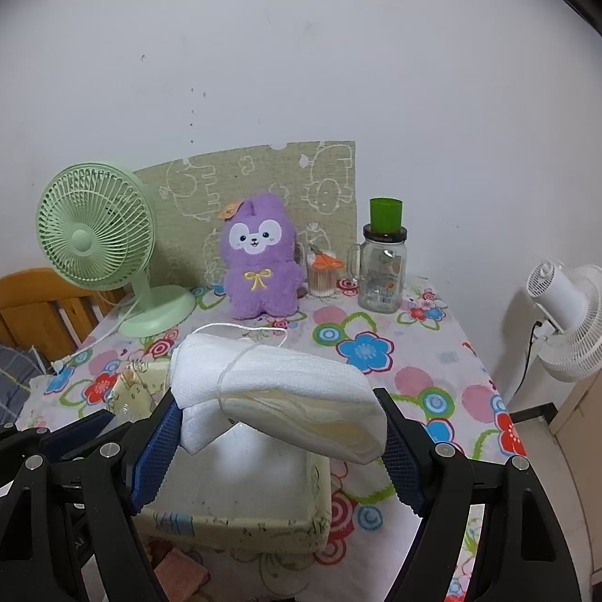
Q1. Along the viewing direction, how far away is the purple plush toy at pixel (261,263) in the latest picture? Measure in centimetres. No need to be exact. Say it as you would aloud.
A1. Forty-six centimetres

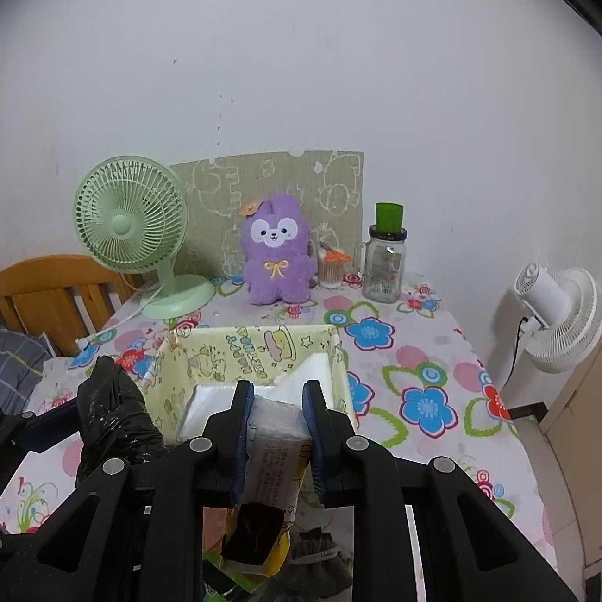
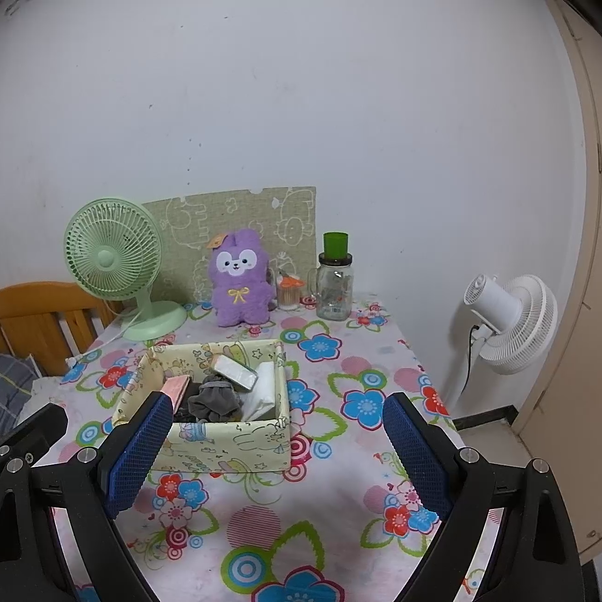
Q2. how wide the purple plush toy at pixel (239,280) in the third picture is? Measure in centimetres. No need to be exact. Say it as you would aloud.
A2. Twelve centimetres

